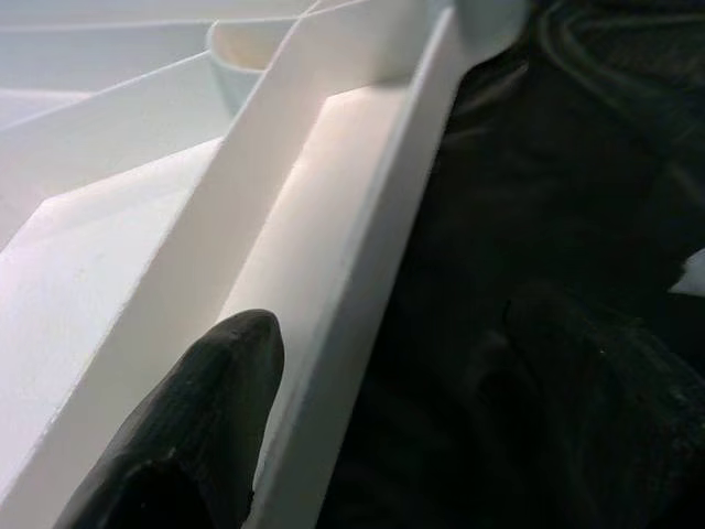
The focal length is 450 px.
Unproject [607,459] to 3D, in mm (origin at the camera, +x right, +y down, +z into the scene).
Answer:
(38, 30, 68)

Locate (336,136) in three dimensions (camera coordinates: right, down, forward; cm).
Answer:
(-0.8, -5.0, 17.2)

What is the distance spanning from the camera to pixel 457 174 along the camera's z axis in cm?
15.2

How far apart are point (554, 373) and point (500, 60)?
0.136 metres

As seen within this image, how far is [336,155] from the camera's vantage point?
16.4 cm

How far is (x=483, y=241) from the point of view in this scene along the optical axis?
13.2 cm

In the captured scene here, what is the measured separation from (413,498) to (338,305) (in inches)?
1.80

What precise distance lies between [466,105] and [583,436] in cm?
13.3

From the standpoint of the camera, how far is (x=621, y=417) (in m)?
0.064

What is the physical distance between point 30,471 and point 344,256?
0.079 m

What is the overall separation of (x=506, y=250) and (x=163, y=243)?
0.318 ft

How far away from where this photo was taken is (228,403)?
0.068 metres

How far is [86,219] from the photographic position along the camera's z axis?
21.5 cm

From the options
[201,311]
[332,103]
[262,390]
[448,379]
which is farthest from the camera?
[332,103]

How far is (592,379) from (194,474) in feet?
0.199

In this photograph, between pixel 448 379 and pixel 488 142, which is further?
pixel 488 142

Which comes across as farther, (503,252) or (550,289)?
(503,252)

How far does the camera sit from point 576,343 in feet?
0.242

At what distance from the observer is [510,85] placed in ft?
0.557

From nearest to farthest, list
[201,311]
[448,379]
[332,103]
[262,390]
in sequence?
[262,390], [448,379], [201,311], [332,103]

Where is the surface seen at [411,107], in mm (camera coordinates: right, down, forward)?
(16, -46, 130)

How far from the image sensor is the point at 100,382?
102mm

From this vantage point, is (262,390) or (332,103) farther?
(332,103)
